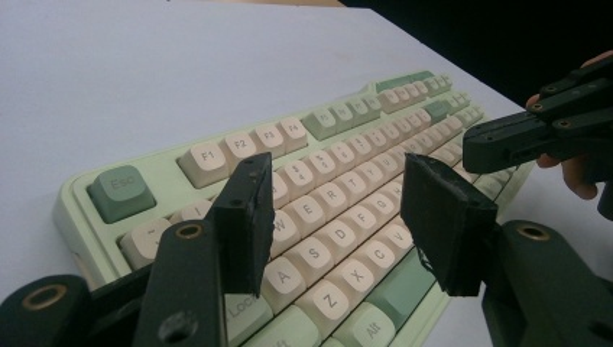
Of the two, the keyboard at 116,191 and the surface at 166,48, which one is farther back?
surface at 166,48

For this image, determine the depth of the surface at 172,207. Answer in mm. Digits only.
133

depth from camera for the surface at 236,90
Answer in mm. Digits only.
259

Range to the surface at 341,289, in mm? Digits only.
130

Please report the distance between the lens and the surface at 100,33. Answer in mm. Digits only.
251

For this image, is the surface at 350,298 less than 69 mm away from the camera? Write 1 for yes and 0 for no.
0

